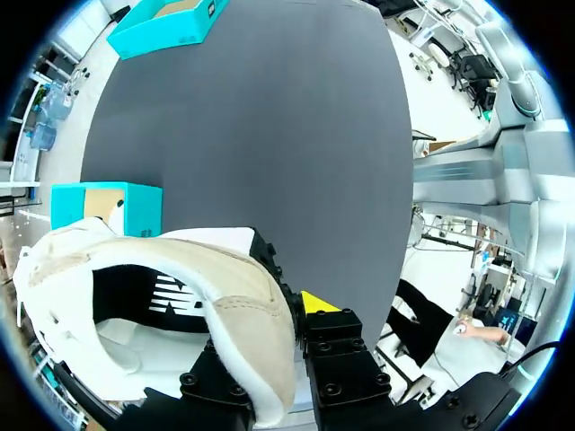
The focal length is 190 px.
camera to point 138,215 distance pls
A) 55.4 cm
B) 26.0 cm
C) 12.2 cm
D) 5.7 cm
B

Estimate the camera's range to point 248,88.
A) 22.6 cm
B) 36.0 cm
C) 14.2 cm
B

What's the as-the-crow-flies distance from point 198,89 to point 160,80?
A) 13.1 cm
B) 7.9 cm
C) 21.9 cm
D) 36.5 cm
A

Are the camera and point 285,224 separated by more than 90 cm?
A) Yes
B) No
B

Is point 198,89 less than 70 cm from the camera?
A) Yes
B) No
A

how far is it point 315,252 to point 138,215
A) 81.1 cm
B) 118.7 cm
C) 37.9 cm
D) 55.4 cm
C

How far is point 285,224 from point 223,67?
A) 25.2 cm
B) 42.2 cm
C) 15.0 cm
B

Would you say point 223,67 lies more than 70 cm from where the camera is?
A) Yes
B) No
B

